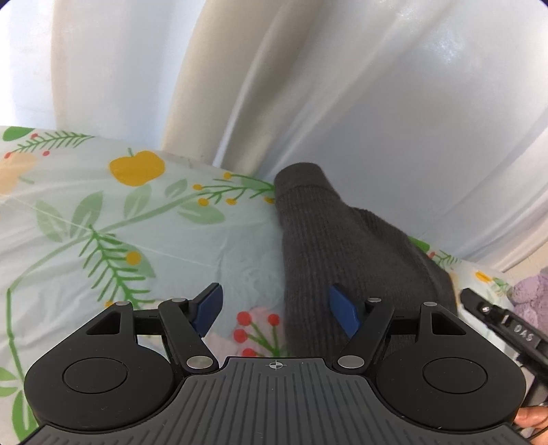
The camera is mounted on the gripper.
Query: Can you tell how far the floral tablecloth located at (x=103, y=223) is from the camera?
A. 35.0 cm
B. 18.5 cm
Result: B.
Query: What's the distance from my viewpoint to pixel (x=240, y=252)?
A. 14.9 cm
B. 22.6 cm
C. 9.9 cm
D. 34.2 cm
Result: B.
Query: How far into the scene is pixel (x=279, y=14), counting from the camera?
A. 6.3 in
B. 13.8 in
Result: A.
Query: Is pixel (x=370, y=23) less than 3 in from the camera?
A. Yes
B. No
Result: B.
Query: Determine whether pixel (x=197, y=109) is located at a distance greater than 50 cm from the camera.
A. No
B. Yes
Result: A.
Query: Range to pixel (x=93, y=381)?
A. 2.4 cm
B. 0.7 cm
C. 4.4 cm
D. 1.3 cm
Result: C.
